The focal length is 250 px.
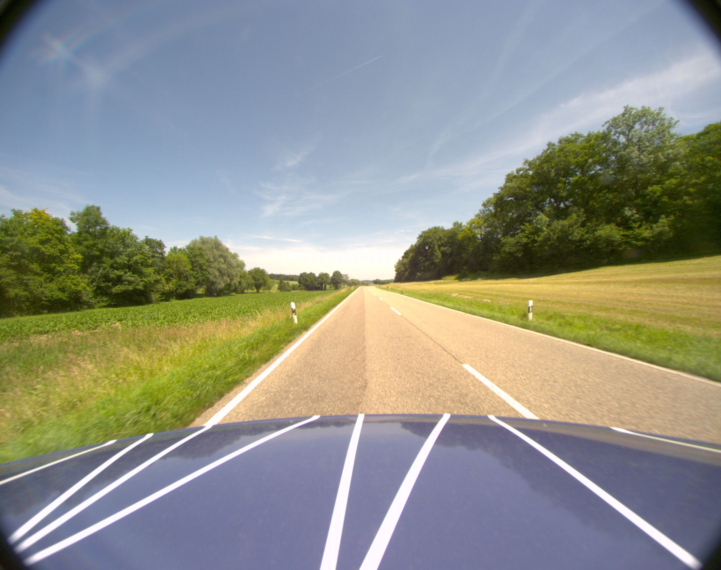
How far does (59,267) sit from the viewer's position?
3634 cm

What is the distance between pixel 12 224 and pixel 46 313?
12.1m

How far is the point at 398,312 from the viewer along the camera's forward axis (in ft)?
46.5

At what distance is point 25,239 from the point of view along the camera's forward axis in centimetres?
3170

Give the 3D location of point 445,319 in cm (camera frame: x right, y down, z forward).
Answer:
(384, 146, 1163)

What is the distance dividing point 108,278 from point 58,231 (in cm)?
1114

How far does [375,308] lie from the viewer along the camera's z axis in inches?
659

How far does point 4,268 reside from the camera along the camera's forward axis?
95.5ft

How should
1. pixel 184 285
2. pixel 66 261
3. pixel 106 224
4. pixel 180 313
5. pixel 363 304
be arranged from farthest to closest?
1. pixel 184 285
2. pixel 106 224
3. pixel 66 261
4. pixel 180 313
5. pixel 363 304

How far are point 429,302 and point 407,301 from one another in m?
1.88

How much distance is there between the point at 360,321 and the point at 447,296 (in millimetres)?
15583

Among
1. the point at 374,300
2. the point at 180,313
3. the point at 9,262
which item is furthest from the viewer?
the point at 9,262

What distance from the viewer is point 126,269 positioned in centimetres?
4816

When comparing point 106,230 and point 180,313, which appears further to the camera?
point 106,230

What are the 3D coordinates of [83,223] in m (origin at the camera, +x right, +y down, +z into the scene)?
(-47.13, -10.92, 42.90)

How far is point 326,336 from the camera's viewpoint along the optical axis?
8257mm

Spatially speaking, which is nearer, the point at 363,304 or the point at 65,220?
the point at 363,304

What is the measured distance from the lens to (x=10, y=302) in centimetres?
3150

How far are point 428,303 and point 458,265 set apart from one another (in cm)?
6246

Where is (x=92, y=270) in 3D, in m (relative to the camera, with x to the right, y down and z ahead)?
(-46.03, -2.94, 43.21)

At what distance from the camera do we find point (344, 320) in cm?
1171

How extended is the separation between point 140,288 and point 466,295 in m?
60.6
